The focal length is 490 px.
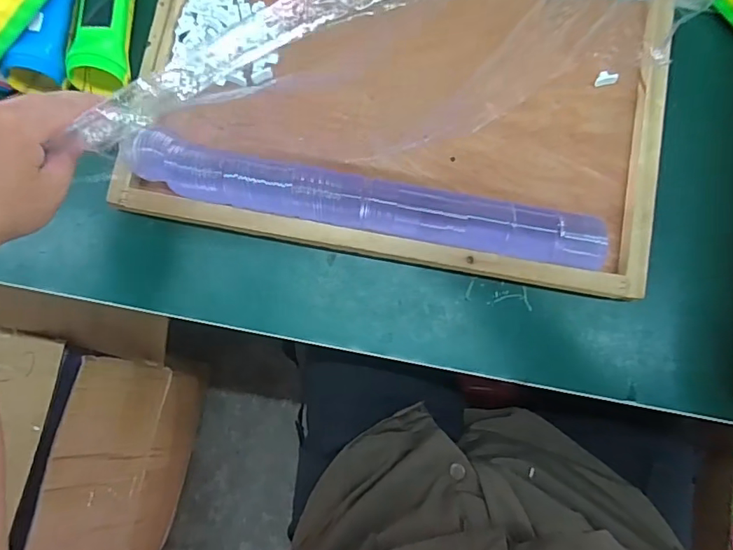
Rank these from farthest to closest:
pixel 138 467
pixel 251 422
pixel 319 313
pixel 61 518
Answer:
1. pixel 251 422
2. pixel 138 467
3. pixel 61 518
4. pixel 319 313

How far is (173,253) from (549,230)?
1.085ft

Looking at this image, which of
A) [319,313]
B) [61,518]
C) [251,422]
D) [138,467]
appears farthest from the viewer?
[251,422]

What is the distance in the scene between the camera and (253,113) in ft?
1.51

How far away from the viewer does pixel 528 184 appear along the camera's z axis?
46.5 cm

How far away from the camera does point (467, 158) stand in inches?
18.30

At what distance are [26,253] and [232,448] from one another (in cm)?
78.7

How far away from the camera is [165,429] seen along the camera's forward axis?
858 millimetres

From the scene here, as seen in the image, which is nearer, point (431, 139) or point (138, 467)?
point (431, 139)

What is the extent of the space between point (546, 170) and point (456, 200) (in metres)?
0.11

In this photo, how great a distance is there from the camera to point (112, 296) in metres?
0.44

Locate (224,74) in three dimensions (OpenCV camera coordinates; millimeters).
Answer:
(-134, -187, 455)

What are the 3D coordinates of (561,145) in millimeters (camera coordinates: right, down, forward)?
(182, -122, 473)

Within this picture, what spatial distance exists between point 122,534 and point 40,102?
0.74m

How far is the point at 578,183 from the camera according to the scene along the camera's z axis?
466mm

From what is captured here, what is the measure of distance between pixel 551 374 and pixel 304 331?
22.4 centimetres

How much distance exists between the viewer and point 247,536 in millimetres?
1071

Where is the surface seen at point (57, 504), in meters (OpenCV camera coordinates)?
(-0.447, 0.330, 0.692)

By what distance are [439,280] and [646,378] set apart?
7.90 inches

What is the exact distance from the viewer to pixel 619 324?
45.0cm

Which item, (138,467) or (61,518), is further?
(138,467)

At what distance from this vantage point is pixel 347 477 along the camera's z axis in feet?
1.58

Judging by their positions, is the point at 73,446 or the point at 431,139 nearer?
the point at 431,139
